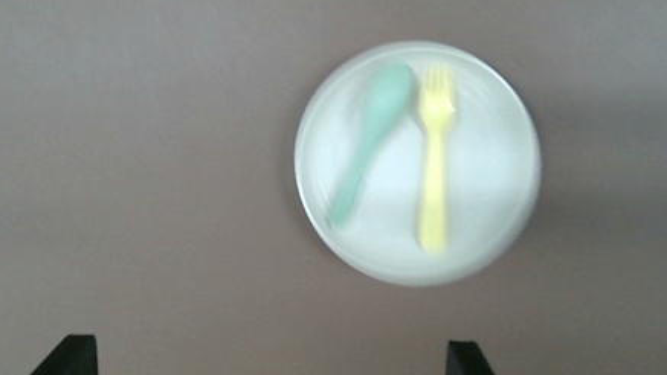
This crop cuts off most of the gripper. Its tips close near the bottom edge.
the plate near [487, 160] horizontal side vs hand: right
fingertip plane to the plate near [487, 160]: 350 mm
